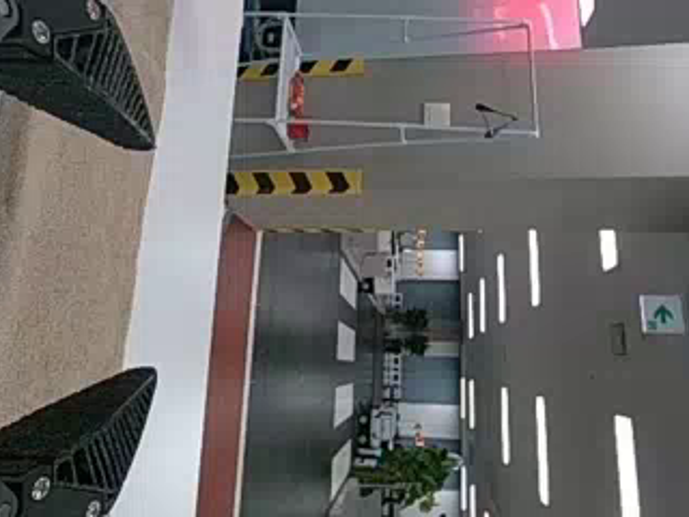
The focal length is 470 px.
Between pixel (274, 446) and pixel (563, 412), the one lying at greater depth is pixel (563, 412).
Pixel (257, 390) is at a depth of 3.26 m.
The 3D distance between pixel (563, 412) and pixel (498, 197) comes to 3.68 m.
